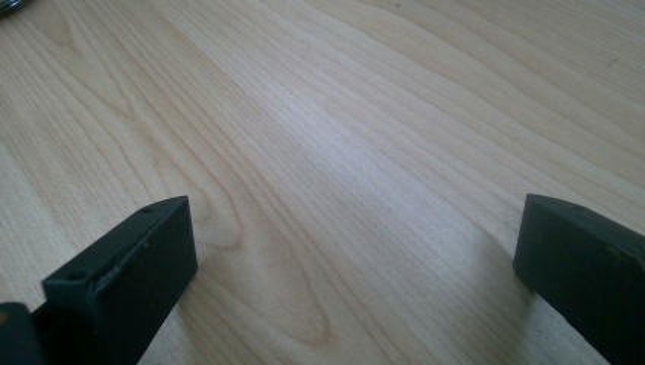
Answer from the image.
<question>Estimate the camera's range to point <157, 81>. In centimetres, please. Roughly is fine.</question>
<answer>17 cm</answer>
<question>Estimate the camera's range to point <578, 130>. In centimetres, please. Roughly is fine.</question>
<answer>15 cm</answer>
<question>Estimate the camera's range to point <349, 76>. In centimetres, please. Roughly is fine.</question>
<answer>17 cm</answer>
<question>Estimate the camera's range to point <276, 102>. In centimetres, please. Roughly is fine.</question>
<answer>16 cm</answer>
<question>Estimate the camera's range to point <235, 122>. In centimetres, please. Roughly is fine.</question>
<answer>16 cm</answer>
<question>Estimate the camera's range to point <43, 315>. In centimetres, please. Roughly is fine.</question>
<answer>5 cm</answer>
